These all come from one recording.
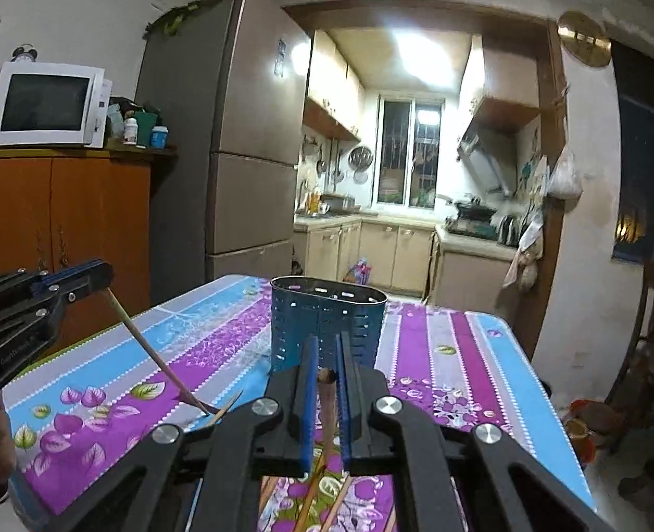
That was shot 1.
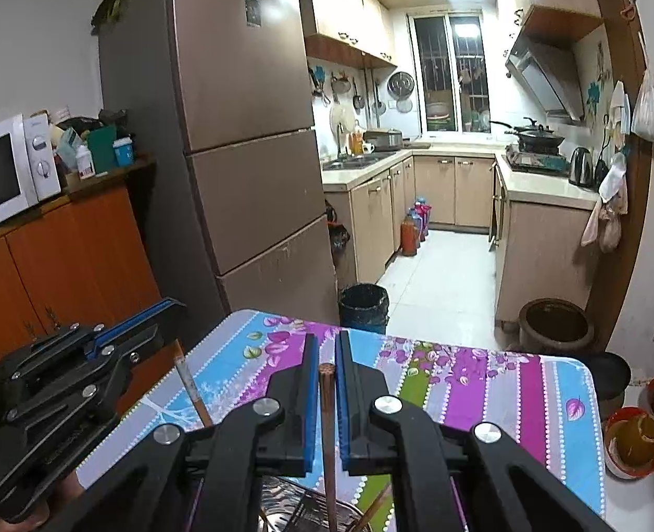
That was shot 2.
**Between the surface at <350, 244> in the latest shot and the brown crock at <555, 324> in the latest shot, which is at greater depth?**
the surface at <350, 244> in the latest shot

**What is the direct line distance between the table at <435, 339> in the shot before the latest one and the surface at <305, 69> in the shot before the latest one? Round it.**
~136 cm

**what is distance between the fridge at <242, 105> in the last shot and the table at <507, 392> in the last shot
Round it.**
~93 cm

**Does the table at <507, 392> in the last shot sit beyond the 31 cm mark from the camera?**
yes

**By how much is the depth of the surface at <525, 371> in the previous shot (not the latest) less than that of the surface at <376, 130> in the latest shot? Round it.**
221 cm

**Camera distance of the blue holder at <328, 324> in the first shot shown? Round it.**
~39 cm

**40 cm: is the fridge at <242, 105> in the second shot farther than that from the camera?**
yes

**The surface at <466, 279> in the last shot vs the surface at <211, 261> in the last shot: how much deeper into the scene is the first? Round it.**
~129 cm

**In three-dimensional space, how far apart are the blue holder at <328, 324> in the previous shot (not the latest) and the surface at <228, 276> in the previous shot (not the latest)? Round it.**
~59 cm

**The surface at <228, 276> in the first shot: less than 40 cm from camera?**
no

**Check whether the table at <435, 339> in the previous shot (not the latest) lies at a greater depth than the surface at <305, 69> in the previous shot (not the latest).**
no

